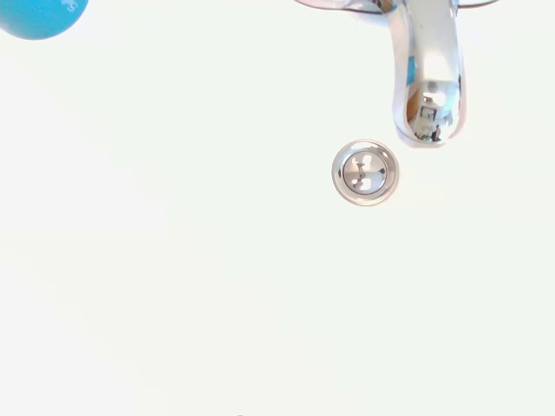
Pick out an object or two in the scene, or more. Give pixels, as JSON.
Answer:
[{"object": "drain", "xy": [365, 172]}, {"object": "spout", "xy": [424, 78]}]

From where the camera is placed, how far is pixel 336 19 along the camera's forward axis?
0.419m

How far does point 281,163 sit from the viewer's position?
0.413 meters

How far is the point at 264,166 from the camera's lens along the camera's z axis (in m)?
0.413

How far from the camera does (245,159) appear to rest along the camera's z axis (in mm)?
414

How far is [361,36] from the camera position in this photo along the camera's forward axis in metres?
0.418

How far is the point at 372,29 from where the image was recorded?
41.8 cm

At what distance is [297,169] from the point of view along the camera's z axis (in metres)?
0.413
